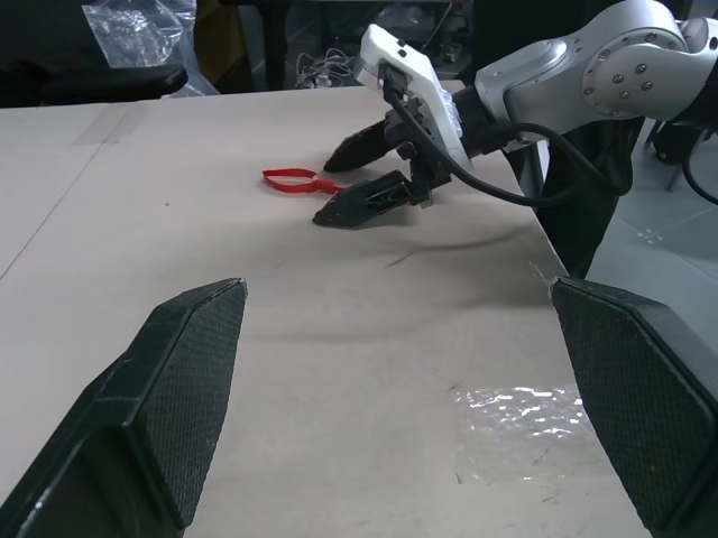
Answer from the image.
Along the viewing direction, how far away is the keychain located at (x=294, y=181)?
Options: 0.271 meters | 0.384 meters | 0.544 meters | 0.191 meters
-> 0.384 meters
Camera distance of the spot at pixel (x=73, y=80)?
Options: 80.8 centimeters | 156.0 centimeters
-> 80.8 centimeters
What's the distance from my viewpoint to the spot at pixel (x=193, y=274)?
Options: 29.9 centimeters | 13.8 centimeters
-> 29.9 centimeters
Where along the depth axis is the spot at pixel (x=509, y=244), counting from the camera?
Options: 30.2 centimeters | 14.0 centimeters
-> 30.2 centimeters
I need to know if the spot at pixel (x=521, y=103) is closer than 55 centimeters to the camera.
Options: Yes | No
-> Yes
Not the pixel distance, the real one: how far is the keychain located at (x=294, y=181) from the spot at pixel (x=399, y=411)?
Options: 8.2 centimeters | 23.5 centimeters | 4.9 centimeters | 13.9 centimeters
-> 23.5 centimeters
